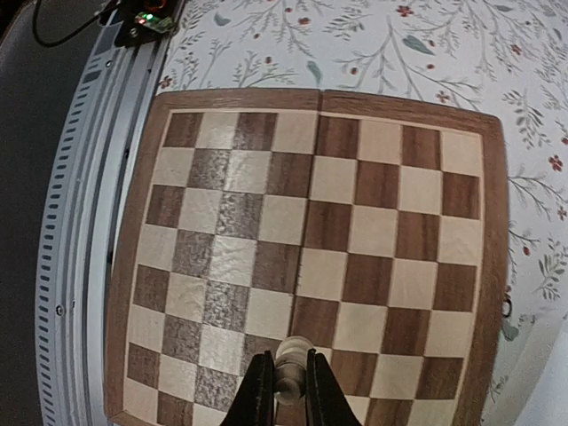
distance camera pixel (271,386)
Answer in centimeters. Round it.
7 centimeters
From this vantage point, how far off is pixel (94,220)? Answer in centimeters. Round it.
25 centimeters
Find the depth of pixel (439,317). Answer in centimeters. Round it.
17 centimeters
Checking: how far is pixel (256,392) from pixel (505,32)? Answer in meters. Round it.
0.37 meters
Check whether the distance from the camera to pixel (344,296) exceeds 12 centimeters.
yep
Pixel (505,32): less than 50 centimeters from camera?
yep
